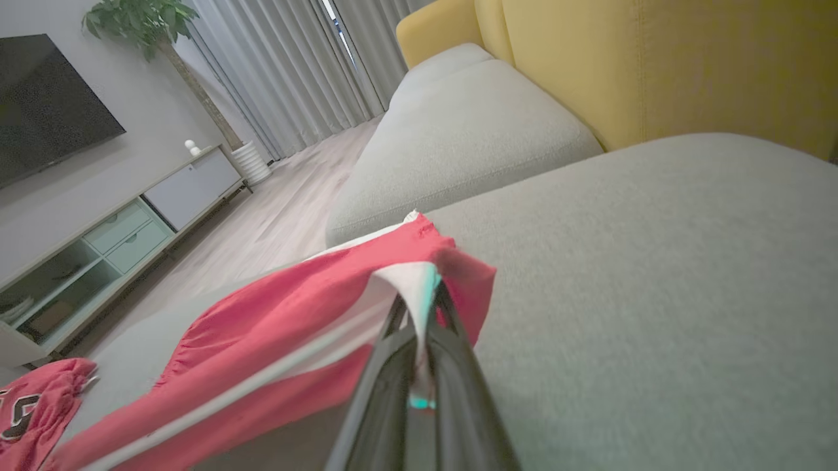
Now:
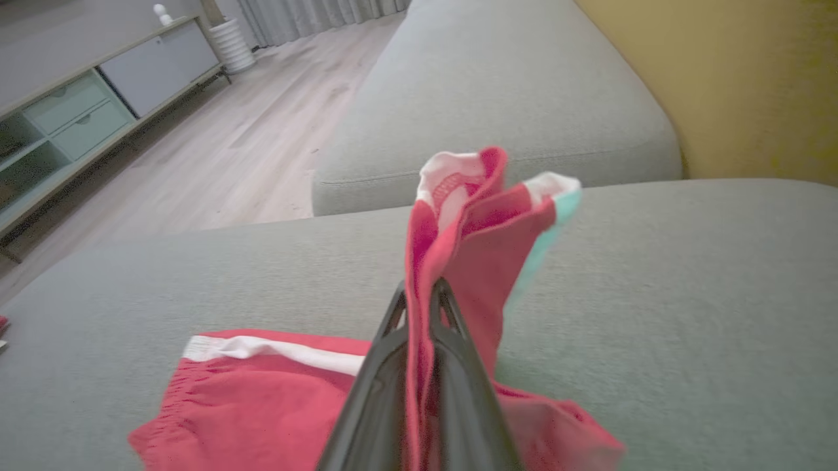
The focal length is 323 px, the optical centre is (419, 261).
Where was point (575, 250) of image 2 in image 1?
[503, 210]
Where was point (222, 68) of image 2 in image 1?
[244, 182]
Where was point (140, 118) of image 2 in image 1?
[178, 231]
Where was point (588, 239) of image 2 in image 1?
[512, 202]
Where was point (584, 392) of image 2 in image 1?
[506, 275]
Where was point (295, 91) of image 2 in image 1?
[307, 187]
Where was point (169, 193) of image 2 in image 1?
[207, 287]
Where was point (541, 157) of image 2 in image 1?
[491, 173]
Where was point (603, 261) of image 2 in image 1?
[521, 210]
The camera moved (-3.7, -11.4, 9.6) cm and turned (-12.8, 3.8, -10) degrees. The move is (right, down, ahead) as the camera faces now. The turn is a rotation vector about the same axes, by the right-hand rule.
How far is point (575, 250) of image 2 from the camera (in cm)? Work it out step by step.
Match in image 1: (503, 210)
Lens distortion: small
With the camera's turn undone = (503, 210) rotated by (12.8, -3.8, 10) degrees = (499, 149)
Disparity in y = 149 − 250 = -101 px
Pixels from centre = 149 − 261 = -112 px
Depth = (focal length × move down − pixels from centre × move ahead) ÷ disparity = (323 × (-11.4) − (-112) × 9.6) ÷ (-101) = (-3682.2 − (-1075.2)) ÷ (-101) = -2607 ÷ (-101) = 25.8 cm
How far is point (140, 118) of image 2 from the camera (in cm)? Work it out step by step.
Match in image 1: (178, 231)
Lens distortion: too large to triangulate
Depth ≈ 187.5 cm
